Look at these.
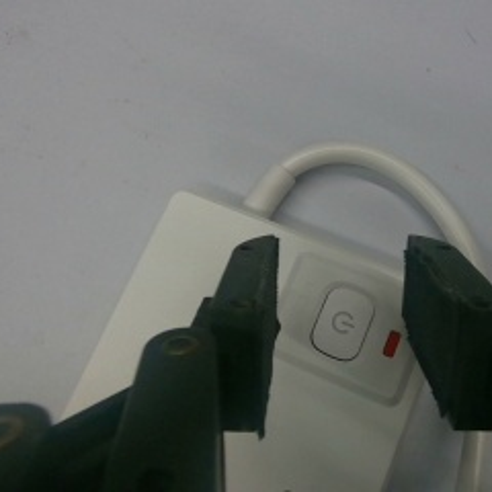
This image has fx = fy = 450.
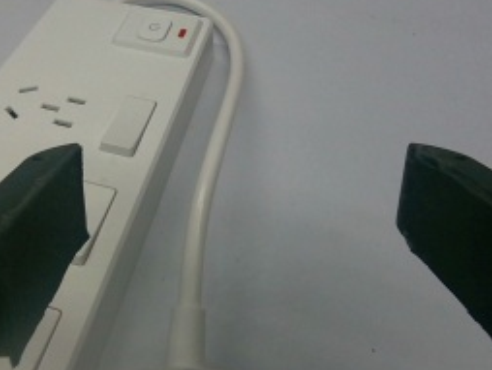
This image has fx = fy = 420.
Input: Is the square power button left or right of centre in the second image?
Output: left
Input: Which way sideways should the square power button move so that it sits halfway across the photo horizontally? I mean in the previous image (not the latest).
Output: left
